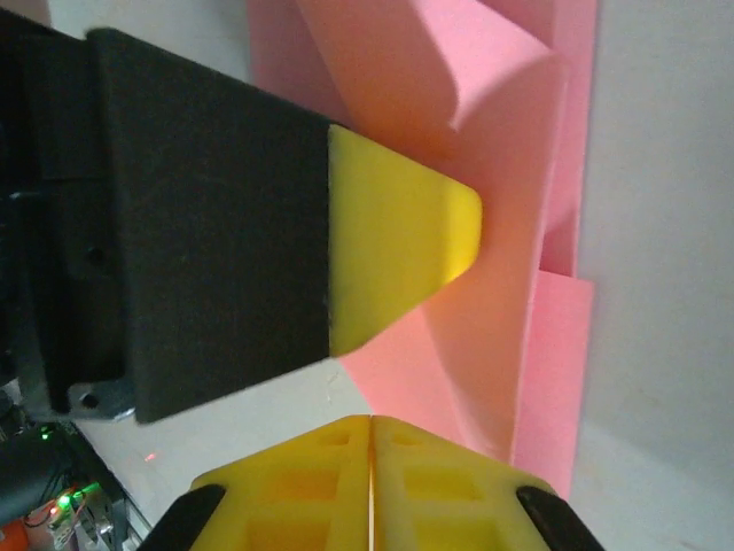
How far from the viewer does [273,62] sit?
5.18 inches

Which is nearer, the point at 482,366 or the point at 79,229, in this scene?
the point at 79,229

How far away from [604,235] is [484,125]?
1.32 inches

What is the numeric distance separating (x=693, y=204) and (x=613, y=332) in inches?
1.09

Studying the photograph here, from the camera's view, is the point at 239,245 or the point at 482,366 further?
the point at 482,366

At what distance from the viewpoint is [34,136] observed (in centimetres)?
6.2

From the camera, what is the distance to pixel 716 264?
0.250ft

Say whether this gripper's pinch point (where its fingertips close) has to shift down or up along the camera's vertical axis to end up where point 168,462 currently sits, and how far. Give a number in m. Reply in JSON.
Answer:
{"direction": "down", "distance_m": 0.075}

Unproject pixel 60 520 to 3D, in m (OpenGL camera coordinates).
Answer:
(-0.253, -0.204, -0.371)

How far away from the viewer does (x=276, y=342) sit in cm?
6.5

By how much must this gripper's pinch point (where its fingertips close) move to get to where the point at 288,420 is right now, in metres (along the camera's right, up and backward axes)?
(-0.030, -0.021, -0.077)

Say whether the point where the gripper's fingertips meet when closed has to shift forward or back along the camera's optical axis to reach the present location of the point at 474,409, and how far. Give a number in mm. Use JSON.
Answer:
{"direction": "forward", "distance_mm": 21}

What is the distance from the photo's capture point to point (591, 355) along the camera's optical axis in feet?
0.306

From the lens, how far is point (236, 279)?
6.1 cm

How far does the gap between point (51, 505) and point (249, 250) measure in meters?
0.430

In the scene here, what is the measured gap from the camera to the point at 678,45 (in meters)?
0.073

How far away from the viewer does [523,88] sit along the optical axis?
0.089 m

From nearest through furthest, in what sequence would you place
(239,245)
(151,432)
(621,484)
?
(239,245), (621,484), (151,432)

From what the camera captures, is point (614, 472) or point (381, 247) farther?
point (614, 472)

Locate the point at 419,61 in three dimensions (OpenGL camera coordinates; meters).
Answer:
(0.012, 0.049, -0.102)

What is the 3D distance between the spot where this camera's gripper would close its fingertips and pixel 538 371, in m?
0.040

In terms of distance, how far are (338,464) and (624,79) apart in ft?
0.267

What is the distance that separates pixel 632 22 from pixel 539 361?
0.067 m

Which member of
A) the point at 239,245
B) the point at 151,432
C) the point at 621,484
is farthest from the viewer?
the point at 151,432

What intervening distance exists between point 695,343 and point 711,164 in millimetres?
32

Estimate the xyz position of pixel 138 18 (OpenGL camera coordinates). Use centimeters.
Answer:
(-8.8, 10.0, -17.3)

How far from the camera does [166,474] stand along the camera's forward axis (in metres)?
0.267
